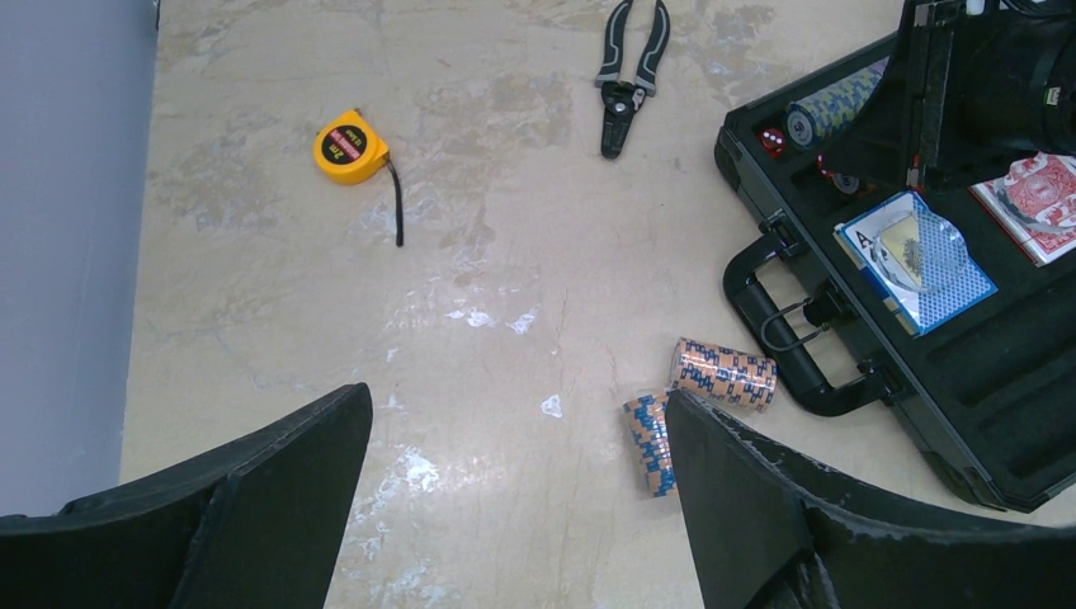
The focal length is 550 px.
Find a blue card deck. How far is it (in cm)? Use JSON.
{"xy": [934, 248], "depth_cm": 37.2}
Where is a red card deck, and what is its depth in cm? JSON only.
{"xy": [1034, 192], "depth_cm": 38.4}
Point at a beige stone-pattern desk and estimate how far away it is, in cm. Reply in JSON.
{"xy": [508, 192], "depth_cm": 47.5}
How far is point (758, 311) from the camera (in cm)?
41.2
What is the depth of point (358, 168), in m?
0.467
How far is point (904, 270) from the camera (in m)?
0.368
